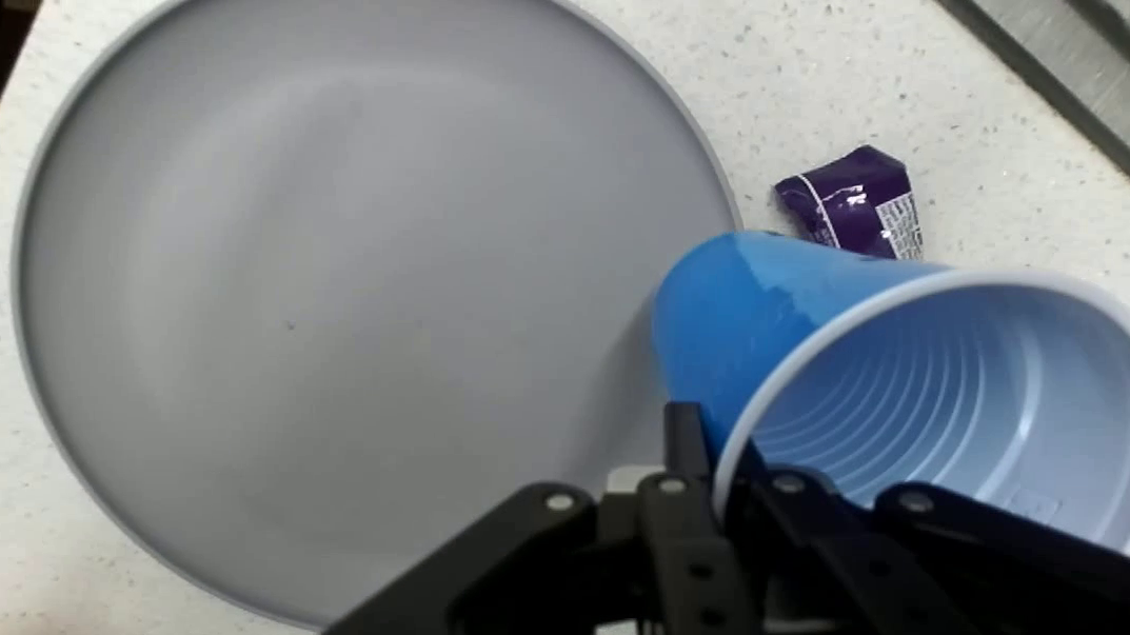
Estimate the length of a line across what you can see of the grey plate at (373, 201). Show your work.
Actual size ≈ 25.4 cm
Opposite edges: (44, 414), (678, 104)
Size in the image = √((678 - 44)² + (414 - 104)²) = 706 px
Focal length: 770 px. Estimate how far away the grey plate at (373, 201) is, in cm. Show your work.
Distance from the camera = focal length × actual size / size in the image = 770 × 25.4 / 706 = 27.7 cm
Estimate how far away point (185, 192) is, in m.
0.27
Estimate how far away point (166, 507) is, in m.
0.30
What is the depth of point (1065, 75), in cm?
28.9
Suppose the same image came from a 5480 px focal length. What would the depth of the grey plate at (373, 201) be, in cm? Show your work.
Distance from the camera = focal length × actual size / size in the image = 5480 × 25.4 / 706 = 197.2 cm
